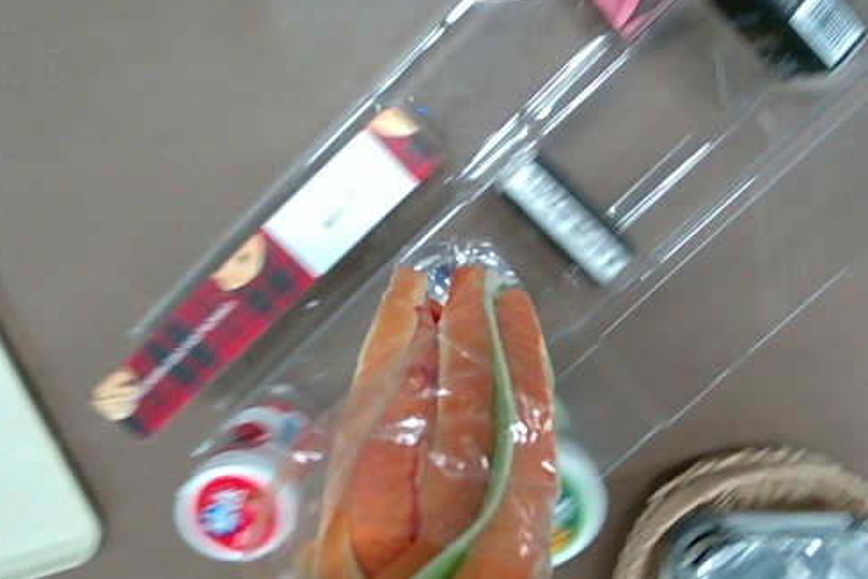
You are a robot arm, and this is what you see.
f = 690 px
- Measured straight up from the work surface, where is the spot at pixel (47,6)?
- Its height is 0.0 cm.
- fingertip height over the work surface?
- The tips are 34.5 cm up.
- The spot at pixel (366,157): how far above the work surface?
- It's 11.1 cm up.
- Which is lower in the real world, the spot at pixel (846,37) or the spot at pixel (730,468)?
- The spot at pixel (730,468) is lower.
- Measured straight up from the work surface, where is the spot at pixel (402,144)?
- Its height is 11.0 cm.
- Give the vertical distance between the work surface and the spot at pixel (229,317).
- Its height is 11.0 cm.
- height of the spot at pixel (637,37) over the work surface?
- It's 0.0 cm up.
